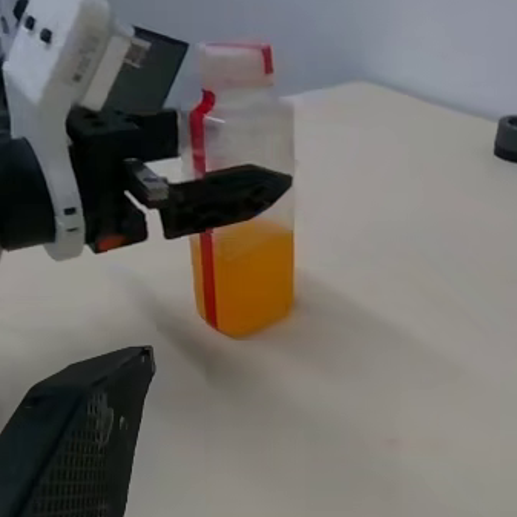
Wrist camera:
Operator: Is a finger opening of 2 in wide enough for the cap at pixel (227, 65)? Yes or no?
Robot: Yes.
Operator: the move from the bottle at pixel (240, 123) to the cap at pixel (227, 65) in camera left/right, up/down, forward/back?
Robot: 0.2 in left; 1.1 in up; 0.4 in back.
